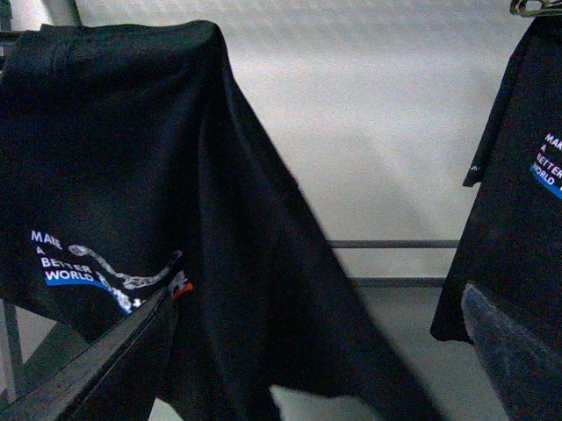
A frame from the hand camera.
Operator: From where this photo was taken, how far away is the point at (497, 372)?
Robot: 8.4 centimetres
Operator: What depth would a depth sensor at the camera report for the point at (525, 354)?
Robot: 7.6 centimetres
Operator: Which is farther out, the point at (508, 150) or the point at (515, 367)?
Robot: The point at (508, 150)
